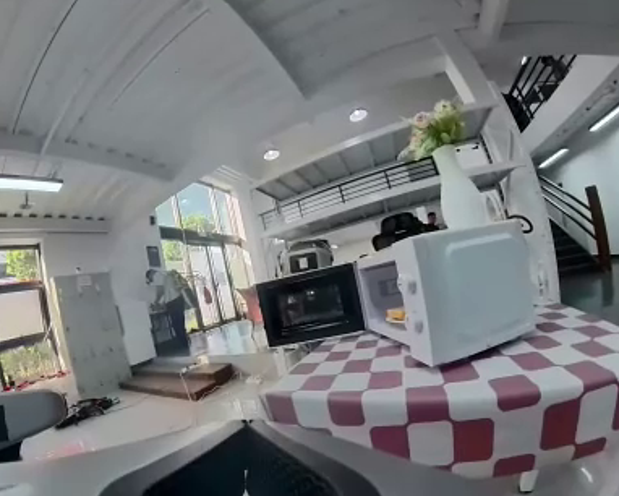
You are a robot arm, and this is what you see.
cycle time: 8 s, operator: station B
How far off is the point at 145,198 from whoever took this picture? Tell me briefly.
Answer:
Around 3.16 m.
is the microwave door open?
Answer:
Yes, the microwave door is open.
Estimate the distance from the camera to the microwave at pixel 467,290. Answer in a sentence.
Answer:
It's about 0.44 m away.
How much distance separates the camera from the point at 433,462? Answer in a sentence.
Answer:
I'd estimate 0.31 m.
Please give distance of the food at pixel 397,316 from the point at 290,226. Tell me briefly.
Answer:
About 1.32 m, straight-line.
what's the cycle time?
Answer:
8 s
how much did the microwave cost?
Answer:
can't tell from a photo
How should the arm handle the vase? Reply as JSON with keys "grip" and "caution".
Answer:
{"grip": "gentle, around the body", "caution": "keep it upright and move slowly, it may be fragile"}
